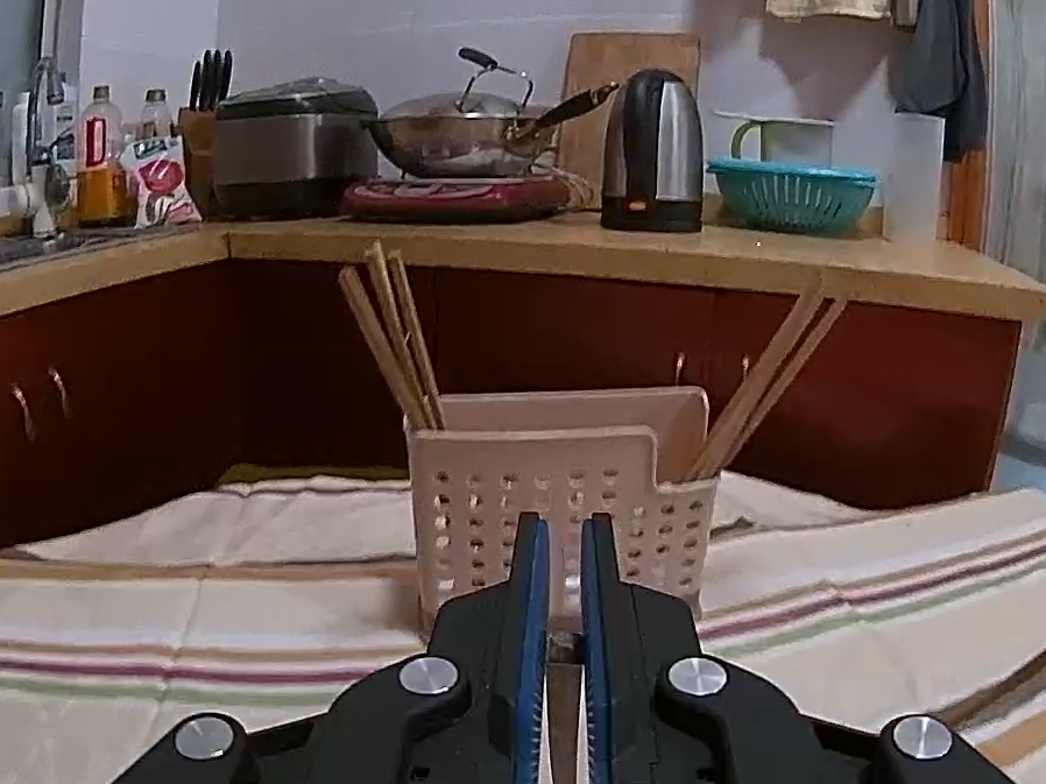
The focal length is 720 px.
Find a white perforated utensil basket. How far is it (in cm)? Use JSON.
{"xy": [562, 456], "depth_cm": 38.7}
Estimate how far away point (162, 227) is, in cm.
103.2
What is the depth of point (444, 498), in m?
0.390
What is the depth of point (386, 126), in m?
1.077
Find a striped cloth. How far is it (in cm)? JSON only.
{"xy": [172, 587], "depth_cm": 44.2}
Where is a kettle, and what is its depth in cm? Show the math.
Pixel: (652, 162)
Edge pixels: (605, 148), (703, 152)
Apparent span = sqrt((703 - 605)^2 + (152 - 148)^2) = 98 px
Real span ≈ 13.8 cm
Distance from the camera = focal length * real span / apparent span = 720 * 13.8 / 98 = 101.4 cm
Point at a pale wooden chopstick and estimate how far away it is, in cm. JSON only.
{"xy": [405, 393], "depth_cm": 36.6}
